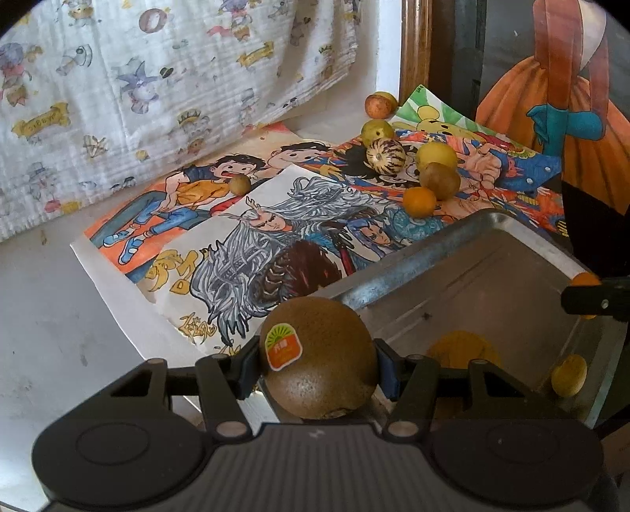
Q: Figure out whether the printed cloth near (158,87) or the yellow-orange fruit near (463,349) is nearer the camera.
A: yellow-orange fruit
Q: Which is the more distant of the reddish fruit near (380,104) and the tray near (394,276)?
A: reddish fruit
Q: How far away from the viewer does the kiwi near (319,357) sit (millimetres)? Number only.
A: 113
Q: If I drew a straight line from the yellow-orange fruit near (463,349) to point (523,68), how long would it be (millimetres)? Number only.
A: 894
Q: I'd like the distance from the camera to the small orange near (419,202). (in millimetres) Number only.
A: 283
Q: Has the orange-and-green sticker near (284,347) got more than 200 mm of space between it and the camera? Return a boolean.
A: false
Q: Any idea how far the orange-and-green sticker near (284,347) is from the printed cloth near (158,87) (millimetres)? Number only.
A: 345
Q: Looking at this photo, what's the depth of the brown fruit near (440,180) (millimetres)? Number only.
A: 303
